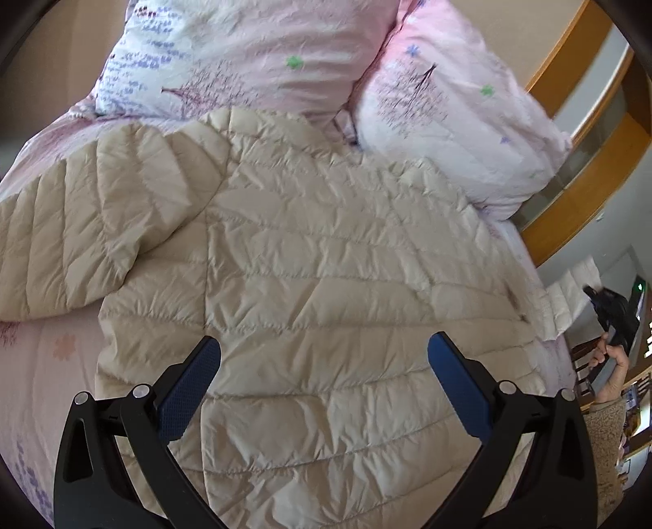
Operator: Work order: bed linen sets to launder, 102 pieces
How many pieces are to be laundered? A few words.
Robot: 102 pieces
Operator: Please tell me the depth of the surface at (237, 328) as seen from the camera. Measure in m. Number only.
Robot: 0.141
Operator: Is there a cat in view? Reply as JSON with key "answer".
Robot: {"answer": "no"}
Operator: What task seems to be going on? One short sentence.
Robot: Someone is using hand-held grippers to fold or arrange a jacket.
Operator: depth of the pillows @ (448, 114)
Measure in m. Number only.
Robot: 0.306
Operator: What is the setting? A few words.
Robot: On a bed with pillows
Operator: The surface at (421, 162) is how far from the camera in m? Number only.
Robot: 0.352
